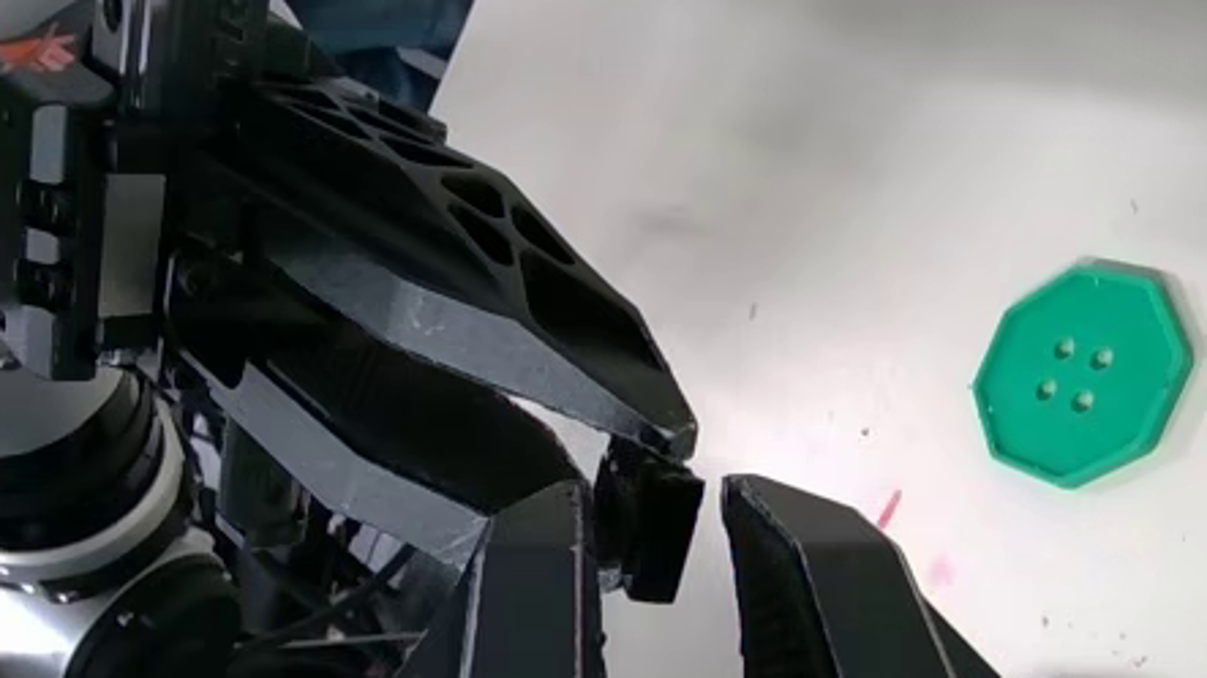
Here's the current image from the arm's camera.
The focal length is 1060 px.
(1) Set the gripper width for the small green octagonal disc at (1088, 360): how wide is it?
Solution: 4.4 cm
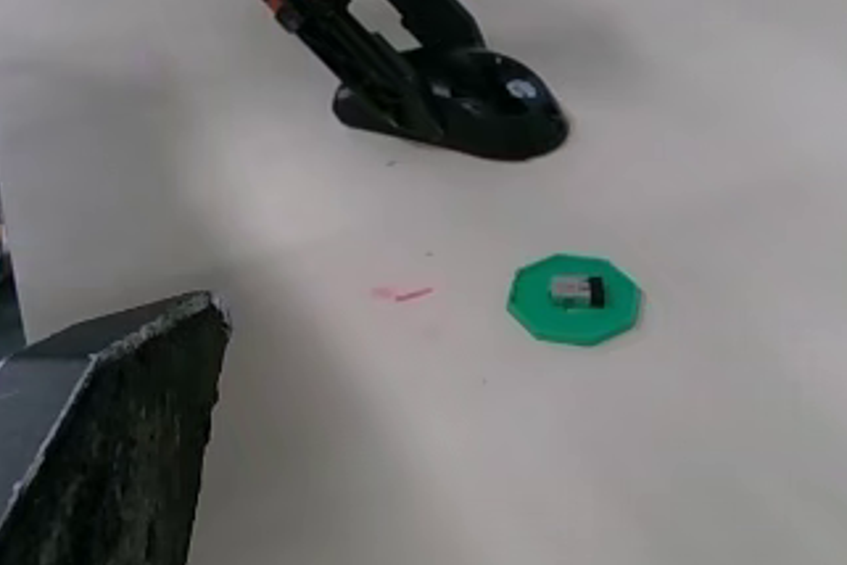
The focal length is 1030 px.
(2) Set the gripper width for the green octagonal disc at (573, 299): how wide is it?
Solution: 4.8 cm
